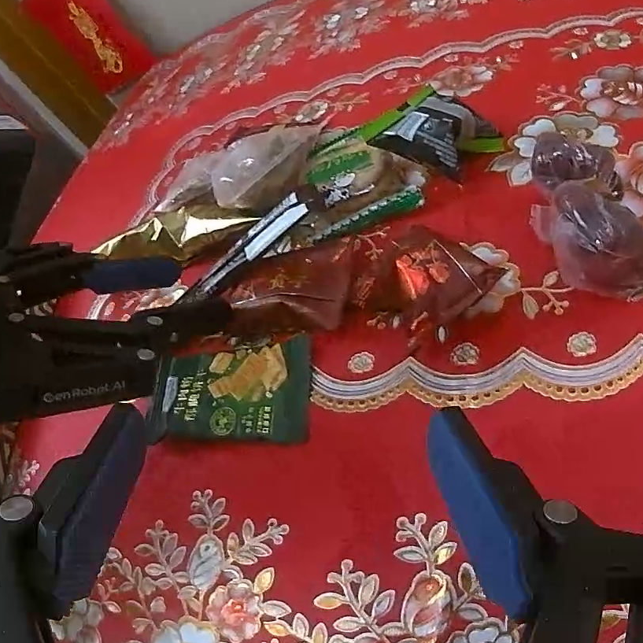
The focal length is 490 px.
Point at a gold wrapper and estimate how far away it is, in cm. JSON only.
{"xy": [179, 234], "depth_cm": 30.9}
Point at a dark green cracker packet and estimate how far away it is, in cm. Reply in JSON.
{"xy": [249, 393], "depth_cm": 22.5}
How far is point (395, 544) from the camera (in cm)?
16.1
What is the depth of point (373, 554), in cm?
16.3
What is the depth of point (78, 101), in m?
0.79
